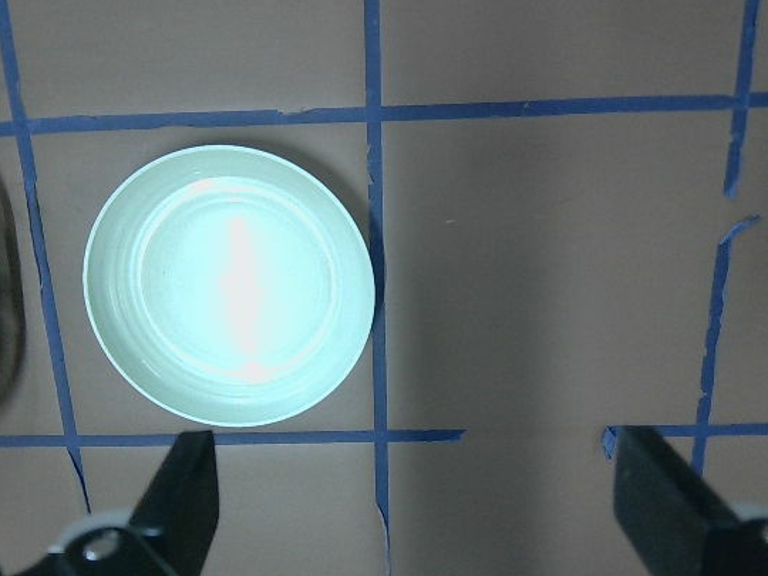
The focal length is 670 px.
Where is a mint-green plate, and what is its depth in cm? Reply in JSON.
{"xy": [231, 283], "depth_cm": 47.0}
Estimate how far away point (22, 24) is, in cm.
43.1
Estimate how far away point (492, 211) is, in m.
0.455
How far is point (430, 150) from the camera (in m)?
0.446
